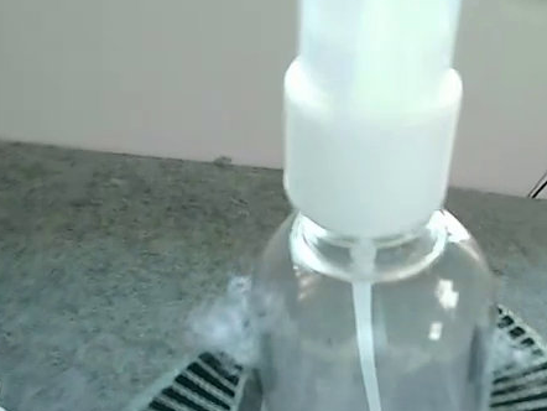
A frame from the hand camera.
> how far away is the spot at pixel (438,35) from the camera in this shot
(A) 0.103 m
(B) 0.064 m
(B)
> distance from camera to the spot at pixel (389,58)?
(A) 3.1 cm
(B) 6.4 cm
(B)
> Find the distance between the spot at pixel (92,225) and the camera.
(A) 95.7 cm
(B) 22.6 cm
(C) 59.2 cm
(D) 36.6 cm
(D)
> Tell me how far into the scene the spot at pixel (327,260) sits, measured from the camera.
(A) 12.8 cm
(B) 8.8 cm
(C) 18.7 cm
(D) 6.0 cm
(B)
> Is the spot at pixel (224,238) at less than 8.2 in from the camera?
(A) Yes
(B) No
(B)
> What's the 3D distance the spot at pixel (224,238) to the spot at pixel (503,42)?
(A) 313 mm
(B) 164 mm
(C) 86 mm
(A)
